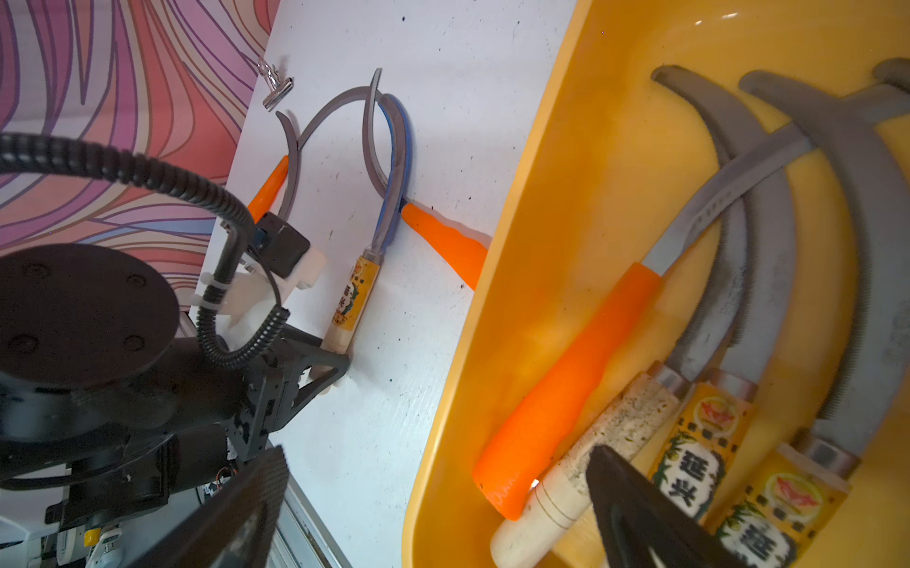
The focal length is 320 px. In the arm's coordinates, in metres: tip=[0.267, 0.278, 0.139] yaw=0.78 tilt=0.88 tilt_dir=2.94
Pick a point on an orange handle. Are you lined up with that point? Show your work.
Orange handle: pixel (566, 394)
Spot straight below the gripper: (540, 420)
Offset right in the picture ~ 0.013 m
Offset up in the picture ~ 0.014 m
Picture right, in the arm's axes = (cos(yaw), sin(yaw)) = (cos(0.78), sin(0.78)) = (0.711, 0.703)
Picture up, in the arm's axes = (-sin(yaw), cos(yaw)) = (-0.703, 0.711)
Move = offset right * picture right + offset up * picture up = 0.013 * (0.711, 0.703) + 0.014 * (-0.703, 0.711) = (-0.001, 0.019) m
Target = tip + move = (0.267, 0.278) + (-0.001, 0.019) = (0.266, 0.297) m
Distance to move = sqrt((-0.001)**2 + 0.019**2) = 0.019 m
Lined up (within 0.02 m)? 0.019 < 0.02, so yes
